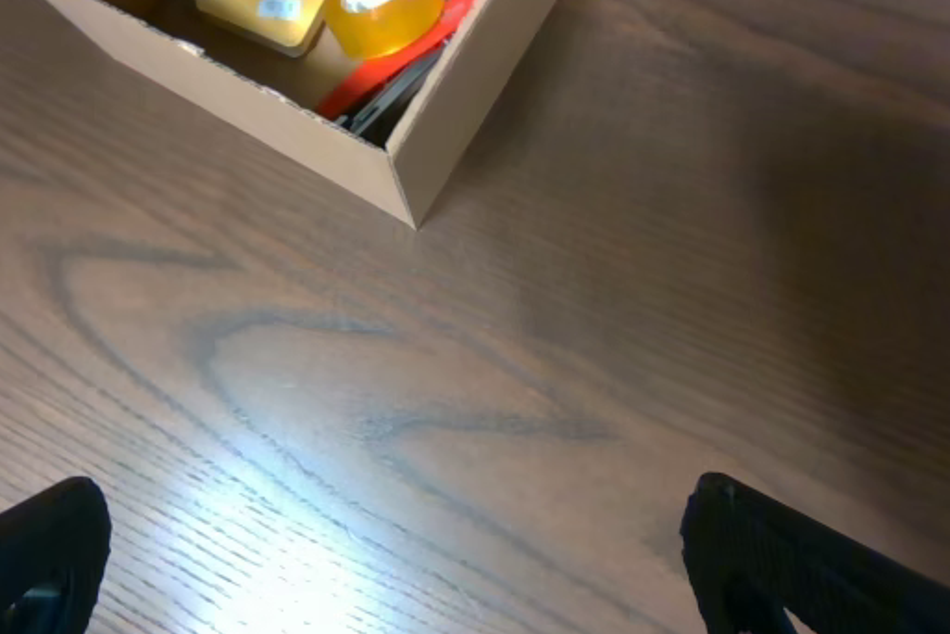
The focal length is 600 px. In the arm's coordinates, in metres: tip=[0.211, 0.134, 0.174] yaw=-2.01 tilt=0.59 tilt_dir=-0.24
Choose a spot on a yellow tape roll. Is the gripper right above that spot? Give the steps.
Yellow tape roll: pixel (386, 2)
Spot straight below the gripper: (441, 439)
Gap right in the image ≈ -0.021 m
Gap up in the image ≈ 0.186 m
Image right, in the arm's axes = (cos(yaw), sin(yaw)) = (cos(-2.01), sin(-2.01)) = (-0.425, -0.905)
Image up, in the arm's axes = (-sin(yaw), cos(yaw)) = (0.905, -0.425)
Move = gap right × image right + gap up × image up = -0.021 × (-0.425, -0.905) + 0.186 × (0.905, -0.425) = (0.177, -0.060) m
Goal = tip + move = (0.211, 0.134) + (0.177, -0.060) = (0.388, 0.074) m
Length of the move = √(0.177² + (-0.060)²) = 0.187 m
Lined up (within 0.02 m)? 0.187 ≥ 0.02, so no
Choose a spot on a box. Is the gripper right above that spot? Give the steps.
Box: pixel (395, 175)
Spot straight below the gripper: (441, 439)
Gap right in the image ≈ -0.012 m
Gap up in the image ≈ 0.095 m
Image right, in the arm's axes = (cos(yaw), sin(yaw)) = (cos(-2.01), sin(-2.01)) = (-0.425, -0.905)
Image up, in the arm's axes = (-sin(yaw), cos(yaw)) = (0.905, -0.425)
Move = gap right × image right + gap up × image up = -0.012 × (-0.425, -0.905) + 0.095 × (0.905, -0.425) = (0.091, -0.030) m
Goal = tip + move = (0.211, 0.134) + (0.091, -0.030) = (0.302, 0.104) m
Length of the move = √(0.091² + (-0.030)²) = 0.096 m
Lined up (within 0.02 m)? 0.096 ≥ 0.02, so no
